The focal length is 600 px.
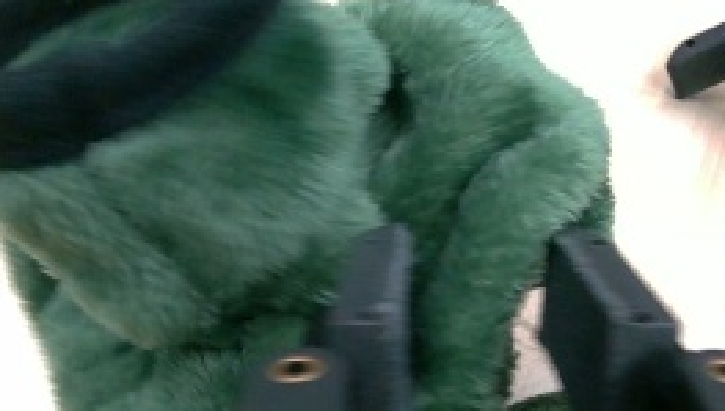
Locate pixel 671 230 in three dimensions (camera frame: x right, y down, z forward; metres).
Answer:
(0.106, 0.008, 0.195)

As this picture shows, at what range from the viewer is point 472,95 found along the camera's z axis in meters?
0.100

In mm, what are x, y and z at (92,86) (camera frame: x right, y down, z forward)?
(-36, -16, 85)

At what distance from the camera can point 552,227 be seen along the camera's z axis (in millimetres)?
89

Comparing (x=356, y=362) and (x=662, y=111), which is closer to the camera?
(x=356, y=362)

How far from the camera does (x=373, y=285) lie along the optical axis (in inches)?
3.23

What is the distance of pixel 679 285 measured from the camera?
182 millimetres

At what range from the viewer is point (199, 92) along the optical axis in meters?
0.092

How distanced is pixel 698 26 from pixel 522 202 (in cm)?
23.5

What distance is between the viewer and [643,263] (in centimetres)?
18.5

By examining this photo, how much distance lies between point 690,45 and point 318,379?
21.9 cm

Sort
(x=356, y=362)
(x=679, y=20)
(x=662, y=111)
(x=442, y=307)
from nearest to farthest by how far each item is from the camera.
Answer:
(x=356, y=362) < (x=442, y=307) < (x=662, y=111) < (x=679, y=20)

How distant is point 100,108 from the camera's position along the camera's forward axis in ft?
0.283

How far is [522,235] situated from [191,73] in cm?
5.4

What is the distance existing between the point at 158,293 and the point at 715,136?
22.0 cm

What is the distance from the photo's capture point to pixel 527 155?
9.4 cm

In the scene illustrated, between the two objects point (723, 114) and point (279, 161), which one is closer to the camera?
point (279, 161)
